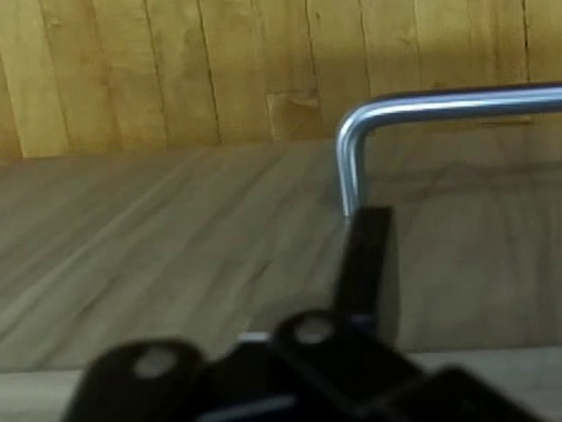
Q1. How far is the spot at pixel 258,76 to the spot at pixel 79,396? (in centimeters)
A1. 85.1 cm

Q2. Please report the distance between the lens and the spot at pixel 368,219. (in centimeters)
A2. 15.0 cm

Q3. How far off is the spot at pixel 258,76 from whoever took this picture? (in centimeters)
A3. 94.8 cm

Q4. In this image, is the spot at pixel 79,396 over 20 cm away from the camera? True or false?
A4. false

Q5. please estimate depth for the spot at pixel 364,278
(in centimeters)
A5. 13.3 cm

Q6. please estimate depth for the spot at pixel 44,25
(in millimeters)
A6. 983 mm

